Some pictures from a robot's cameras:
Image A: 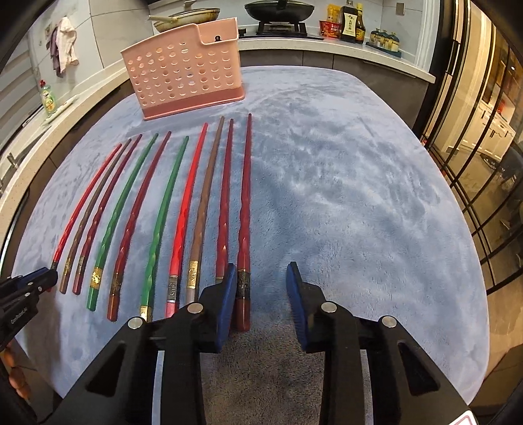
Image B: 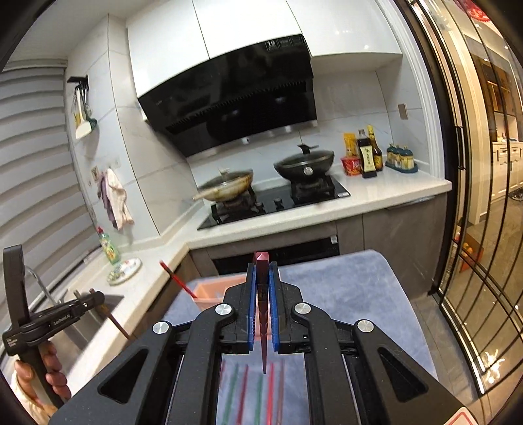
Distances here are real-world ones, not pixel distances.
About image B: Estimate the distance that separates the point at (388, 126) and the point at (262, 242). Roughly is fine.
Roughly 116 centimetres.
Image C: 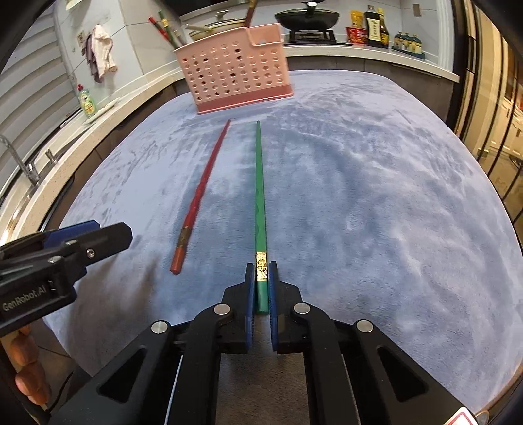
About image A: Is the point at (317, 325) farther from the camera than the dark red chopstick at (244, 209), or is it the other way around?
It would be the dark red chopstick at (244, 209).
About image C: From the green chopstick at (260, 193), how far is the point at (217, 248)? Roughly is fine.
The distance is about 6 centimetres.
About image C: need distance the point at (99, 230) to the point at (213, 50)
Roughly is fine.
32 centimetres or so.
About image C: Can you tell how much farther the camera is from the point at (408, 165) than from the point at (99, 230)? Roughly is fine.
Something like 6 centimetres.
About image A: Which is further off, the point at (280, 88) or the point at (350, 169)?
Probably the point at (280, 88).
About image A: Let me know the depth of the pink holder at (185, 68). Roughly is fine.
22 centimetres, roughly.
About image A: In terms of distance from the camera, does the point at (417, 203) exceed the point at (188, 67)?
No.
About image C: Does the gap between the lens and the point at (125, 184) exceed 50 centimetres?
No.
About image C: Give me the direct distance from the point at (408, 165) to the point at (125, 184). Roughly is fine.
That's roughly 35 centimetres.
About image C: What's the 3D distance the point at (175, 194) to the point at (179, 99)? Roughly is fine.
46 centimetres
